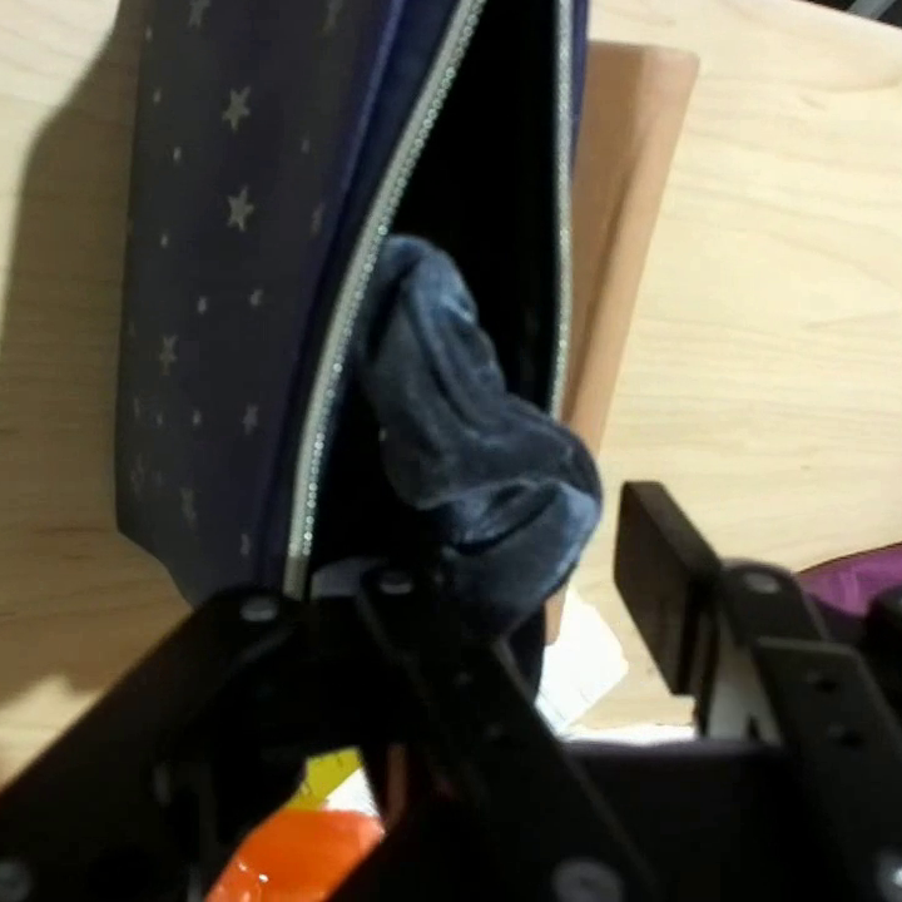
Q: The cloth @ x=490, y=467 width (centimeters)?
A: 2.3cm.
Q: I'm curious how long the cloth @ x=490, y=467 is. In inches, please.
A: 2.2in.
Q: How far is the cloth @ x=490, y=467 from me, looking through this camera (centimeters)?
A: 12.9cm.
